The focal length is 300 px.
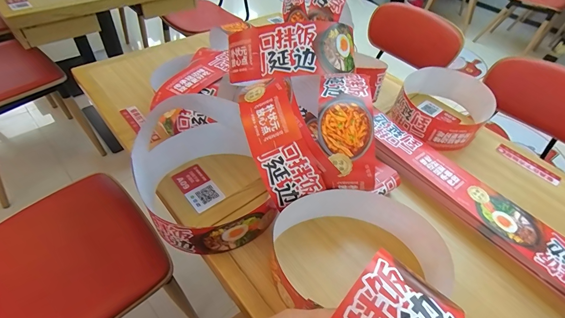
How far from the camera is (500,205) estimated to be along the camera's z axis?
52.6 centimetres

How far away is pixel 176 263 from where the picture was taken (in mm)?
1213

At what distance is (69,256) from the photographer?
77.5cm

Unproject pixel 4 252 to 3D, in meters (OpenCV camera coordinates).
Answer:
(-0.681, 0.227, 0.731)

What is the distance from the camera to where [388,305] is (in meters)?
0.233

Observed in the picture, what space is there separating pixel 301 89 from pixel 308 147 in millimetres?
214

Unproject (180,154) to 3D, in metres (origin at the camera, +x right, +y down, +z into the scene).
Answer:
(-0.187, -0.008, 0.547)

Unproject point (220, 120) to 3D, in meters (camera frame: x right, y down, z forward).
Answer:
(-0.109, -0.069, 0.527)

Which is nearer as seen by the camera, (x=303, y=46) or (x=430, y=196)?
(x=303, y=46)

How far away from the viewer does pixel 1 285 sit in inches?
27.87

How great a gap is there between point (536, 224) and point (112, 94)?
95.8 centimetres

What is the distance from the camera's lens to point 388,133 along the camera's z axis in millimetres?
628

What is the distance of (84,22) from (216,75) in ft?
2.527

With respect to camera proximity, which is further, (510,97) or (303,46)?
(510,97)

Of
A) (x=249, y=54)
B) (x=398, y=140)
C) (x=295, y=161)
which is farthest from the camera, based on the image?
(x=398, y=140)

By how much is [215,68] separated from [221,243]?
350mm

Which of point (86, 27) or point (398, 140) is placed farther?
point (86, 27)

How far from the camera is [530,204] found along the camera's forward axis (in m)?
0.618

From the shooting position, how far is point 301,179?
43.6 cm

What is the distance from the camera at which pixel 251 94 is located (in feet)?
1.582

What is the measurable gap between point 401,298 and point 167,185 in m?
0.427

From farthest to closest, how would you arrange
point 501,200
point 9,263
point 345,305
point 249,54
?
point 9,263 → point 501,200 → point 249,54 → point 345,305

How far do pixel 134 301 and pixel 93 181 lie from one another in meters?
0.372
